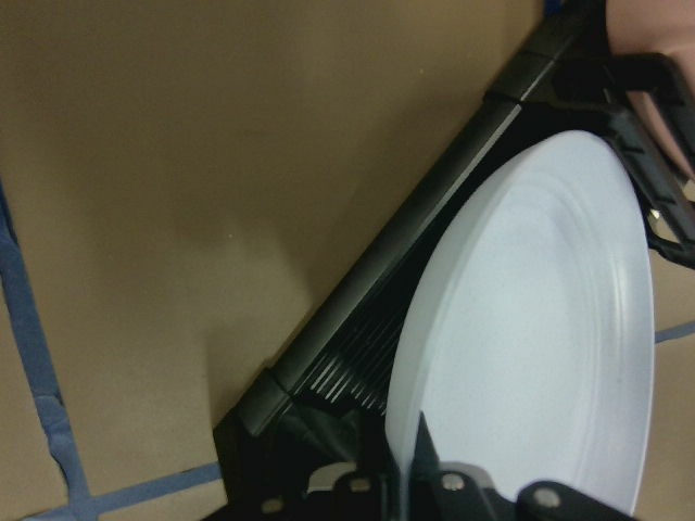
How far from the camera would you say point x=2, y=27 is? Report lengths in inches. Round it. Approximately 6 in.
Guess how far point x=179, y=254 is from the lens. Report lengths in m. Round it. Maybe 0.20 m.
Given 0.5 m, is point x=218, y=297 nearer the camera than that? Yes.
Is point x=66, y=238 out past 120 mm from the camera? Yes.
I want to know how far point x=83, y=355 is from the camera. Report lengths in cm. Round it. Estimated at 20 cm.
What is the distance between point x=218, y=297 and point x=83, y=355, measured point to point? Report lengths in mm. Straight line: 56 mm.
